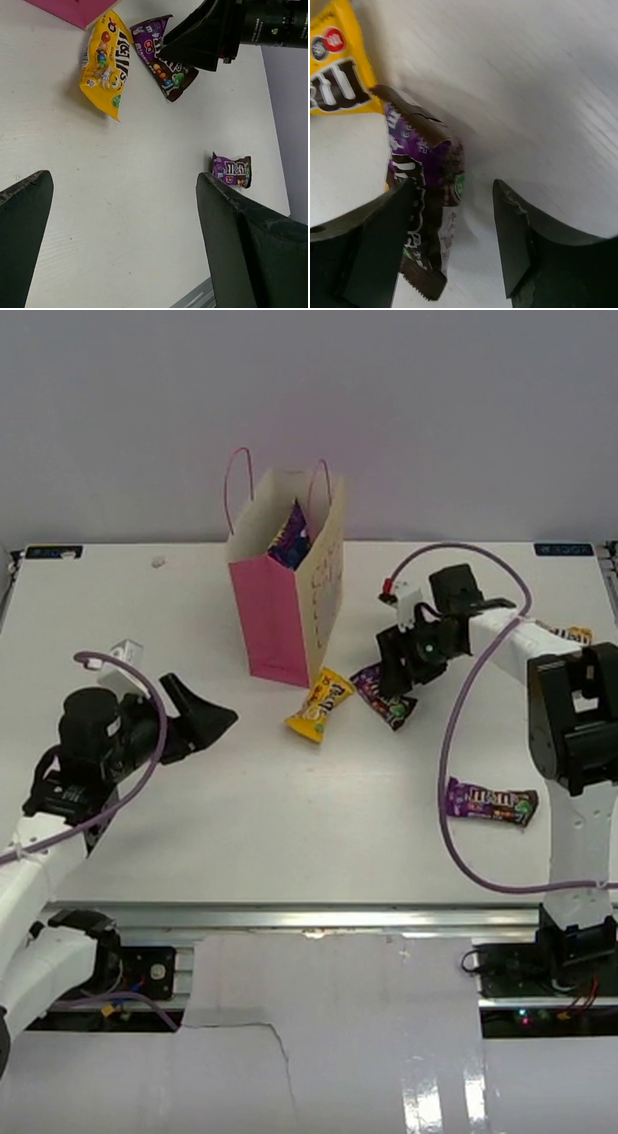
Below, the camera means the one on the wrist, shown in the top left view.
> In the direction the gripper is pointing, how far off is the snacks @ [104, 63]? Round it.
Around 20 centimetres to go.
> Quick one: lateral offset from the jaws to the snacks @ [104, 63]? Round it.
3 centimetres to the left, roughly.
